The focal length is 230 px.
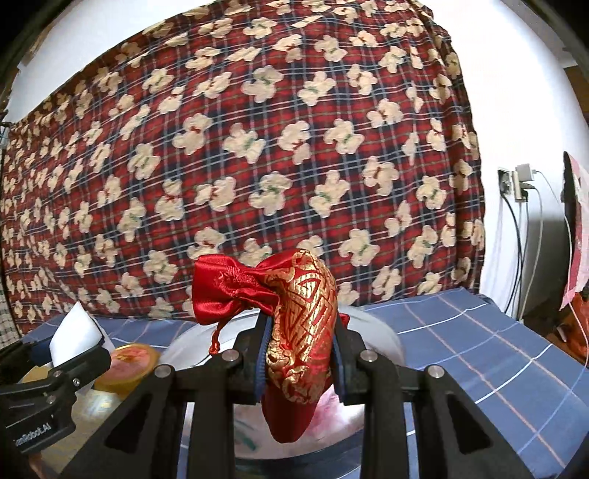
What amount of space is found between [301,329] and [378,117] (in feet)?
1.433

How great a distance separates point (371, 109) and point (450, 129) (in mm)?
201

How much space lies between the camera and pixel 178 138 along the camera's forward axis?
327mm

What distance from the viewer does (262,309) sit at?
103mm

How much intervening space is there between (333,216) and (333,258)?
0.258ft

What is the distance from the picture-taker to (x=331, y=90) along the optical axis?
35.0 cm

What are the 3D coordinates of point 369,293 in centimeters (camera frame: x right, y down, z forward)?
(14.8, 8.1, 44.0)

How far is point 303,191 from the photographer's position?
1.289 feet

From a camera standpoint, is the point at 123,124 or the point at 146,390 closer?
the point at 146,390

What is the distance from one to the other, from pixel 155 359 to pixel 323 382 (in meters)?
0.238

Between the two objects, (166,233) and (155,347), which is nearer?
(155,347)

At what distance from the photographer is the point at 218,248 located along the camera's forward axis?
39.1 centimetres

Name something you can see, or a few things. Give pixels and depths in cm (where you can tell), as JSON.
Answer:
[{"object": "blue checked sheet", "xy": [461, 338], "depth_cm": 27.1}, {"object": "basin", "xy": [380, 331]}, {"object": "yellow round tin", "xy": [129, 363], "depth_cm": 20.1}]

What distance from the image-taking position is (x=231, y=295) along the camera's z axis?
0.346 feet

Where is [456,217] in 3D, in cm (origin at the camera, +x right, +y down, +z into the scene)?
(36.4, -8.3, 42.0)

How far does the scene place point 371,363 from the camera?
72 mm

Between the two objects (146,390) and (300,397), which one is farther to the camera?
(300,397)

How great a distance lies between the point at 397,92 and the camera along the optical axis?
0.347 meters
